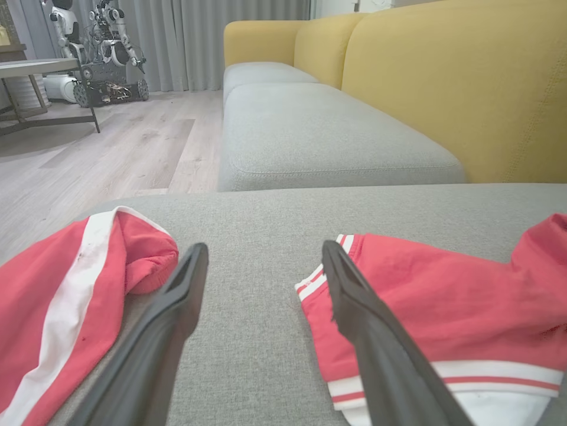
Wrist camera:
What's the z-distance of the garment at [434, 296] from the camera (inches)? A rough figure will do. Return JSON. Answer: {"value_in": 8}
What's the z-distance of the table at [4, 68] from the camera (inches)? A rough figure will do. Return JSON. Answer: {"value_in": 53}
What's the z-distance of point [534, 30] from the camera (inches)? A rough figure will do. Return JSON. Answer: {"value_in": 23}
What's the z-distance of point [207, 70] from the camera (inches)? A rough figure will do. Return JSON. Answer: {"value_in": 132}
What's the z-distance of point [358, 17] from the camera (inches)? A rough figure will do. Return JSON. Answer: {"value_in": 58}
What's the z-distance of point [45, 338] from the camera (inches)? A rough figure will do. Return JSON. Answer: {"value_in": 7}
